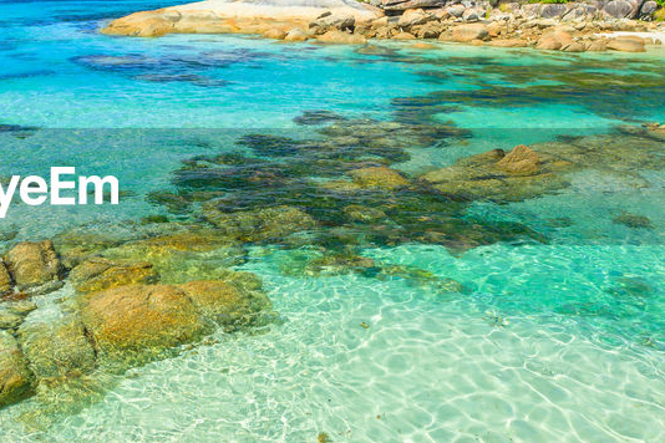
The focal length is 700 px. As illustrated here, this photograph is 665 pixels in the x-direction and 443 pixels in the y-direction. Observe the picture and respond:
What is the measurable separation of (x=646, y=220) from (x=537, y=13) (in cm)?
3957

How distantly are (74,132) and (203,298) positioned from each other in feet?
35.8

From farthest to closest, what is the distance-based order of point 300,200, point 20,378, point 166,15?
point 166,15 > point 300,200 > point 20,378

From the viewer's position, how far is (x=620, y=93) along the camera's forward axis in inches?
1051

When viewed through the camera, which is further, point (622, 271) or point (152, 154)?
point (152, 154)

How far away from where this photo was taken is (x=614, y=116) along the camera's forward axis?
22681 millimetres

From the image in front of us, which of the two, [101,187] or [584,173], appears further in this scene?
[584,173]

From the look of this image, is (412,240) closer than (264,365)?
No

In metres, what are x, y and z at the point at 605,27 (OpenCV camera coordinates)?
(14.79, -11.12, 43.97)

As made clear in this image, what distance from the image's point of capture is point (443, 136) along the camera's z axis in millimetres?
19033

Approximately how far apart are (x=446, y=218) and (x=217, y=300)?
5.18 meters

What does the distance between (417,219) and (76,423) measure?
7.41 metres

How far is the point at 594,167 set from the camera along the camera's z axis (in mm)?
16669

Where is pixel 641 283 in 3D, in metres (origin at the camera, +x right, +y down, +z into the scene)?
(3.97, 0.79, 10.75)

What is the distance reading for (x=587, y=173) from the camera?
635 inches

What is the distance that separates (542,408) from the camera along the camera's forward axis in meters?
7.54

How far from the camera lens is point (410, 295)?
956 cm

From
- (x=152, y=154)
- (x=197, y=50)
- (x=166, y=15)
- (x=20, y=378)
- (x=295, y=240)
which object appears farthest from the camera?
(x=166, y=15)

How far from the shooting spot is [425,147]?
17.7m

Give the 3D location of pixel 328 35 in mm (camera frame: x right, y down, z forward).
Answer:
(-507, -10987, 41656)

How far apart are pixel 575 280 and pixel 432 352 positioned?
126 inches

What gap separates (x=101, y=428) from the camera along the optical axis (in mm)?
6332

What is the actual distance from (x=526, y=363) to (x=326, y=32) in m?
36.1
